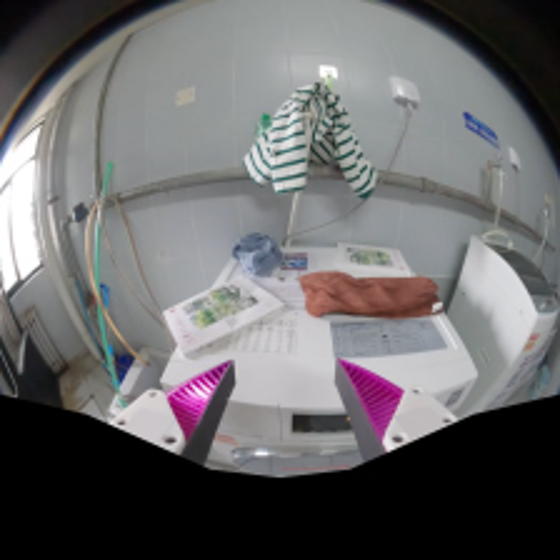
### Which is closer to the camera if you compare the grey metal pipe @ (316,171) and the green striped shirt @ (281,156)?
The green striped shirt

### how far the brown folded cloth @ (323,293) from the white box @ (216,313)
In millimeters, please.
237 mm

